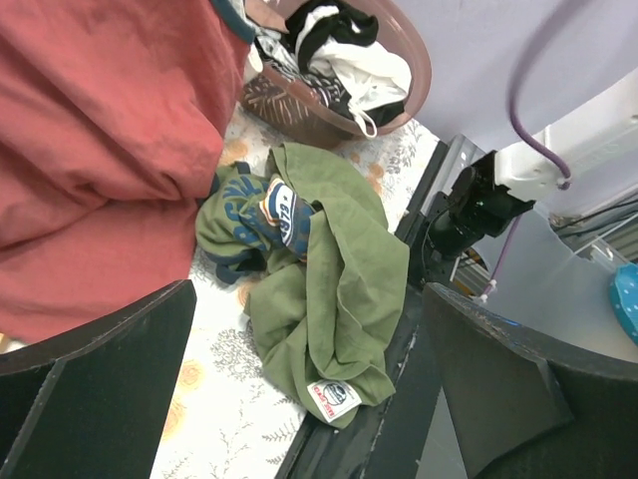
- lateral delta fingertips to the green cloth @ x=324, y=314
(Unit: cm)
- Right 1.3 centimeters.
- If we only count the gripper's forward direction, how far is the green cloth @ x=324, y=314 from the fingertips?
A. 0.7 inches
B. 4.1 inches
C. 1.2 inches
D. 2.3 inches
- B
